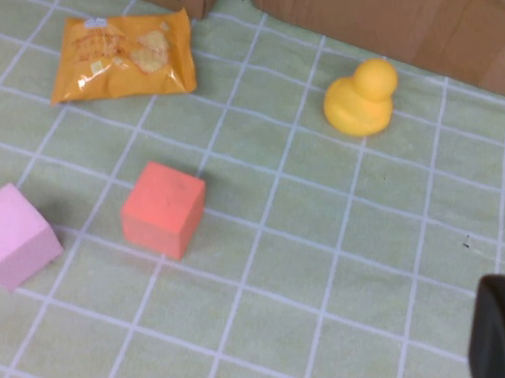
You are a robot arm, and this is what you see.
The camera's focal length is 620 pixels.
Check the length of the orange pack. Report lengths in centimeters. Round it. Return JSON.
Answer: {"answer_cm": 8}
